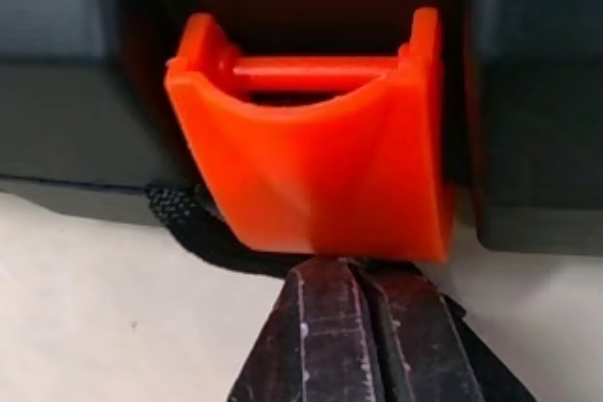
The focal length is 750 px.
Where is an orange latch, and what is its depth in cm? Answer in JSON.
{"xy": [337, 173], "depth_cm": 7.3}
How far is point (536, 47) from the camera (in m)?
0.062
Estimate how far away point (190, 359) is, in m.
0.117
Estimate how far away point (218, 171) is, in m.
0.077
